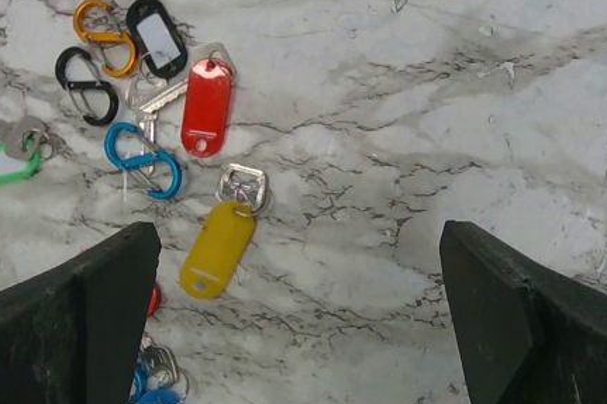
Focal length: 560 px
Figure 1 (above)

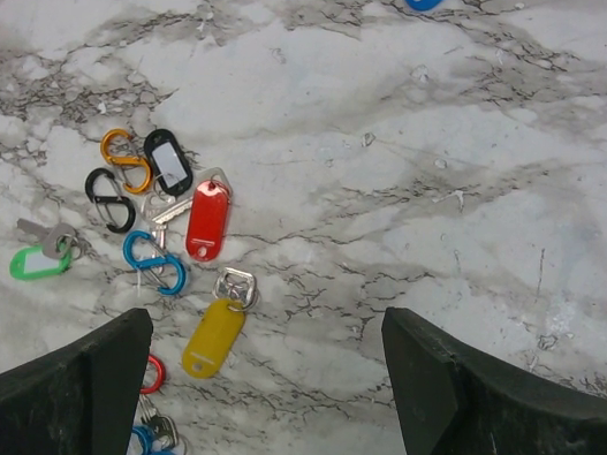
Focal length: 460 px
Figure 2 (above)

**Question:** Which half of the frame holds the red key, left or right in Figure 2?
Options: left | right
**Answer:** left

